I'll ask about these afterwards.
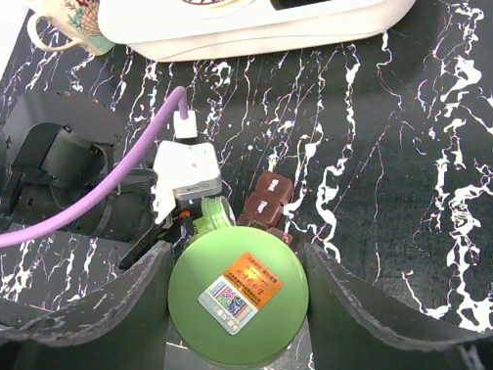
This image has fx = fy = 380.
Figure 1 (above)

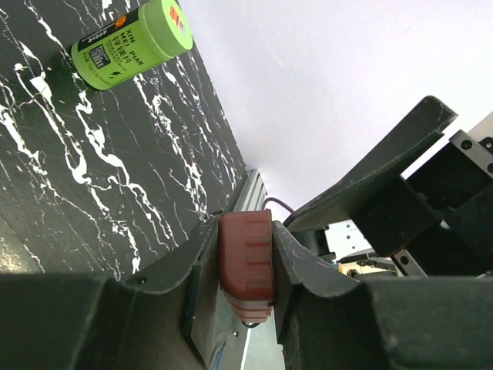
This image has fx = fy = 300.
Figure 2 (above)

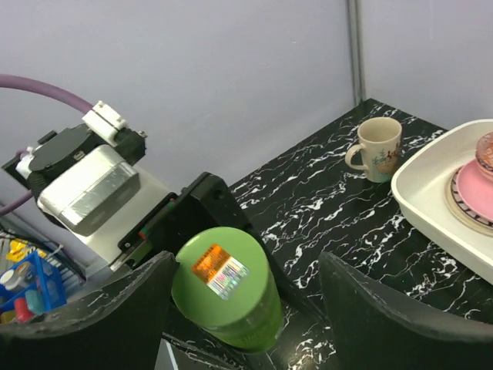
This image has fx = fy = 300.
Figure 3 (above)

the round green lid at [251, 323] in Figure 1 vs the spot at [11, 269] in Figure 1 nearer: The round green lid at [251, 323] in Figure 1
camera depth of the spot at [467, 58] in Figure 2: 60 centimetres
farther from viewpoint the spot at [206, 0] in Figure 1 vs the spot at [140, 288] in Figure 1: The spot at [206, 0] in Figure 1
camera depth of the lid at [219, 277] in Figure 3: 14 centimetres
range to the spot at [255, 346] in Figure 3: 16 centimetres
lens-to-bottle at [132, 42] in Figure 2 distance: 26 centimetres
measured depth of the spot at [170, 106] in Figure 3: 76 centimetres
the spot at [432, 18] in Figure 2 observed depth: 58 centimetres
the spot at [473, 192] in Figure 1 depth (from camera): 38 centimetres
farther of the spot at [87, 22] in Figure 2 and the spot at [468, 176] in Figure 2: The spot at [87, 22] in Figure 2
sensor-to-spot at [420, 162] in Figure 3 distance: 64 centimetres
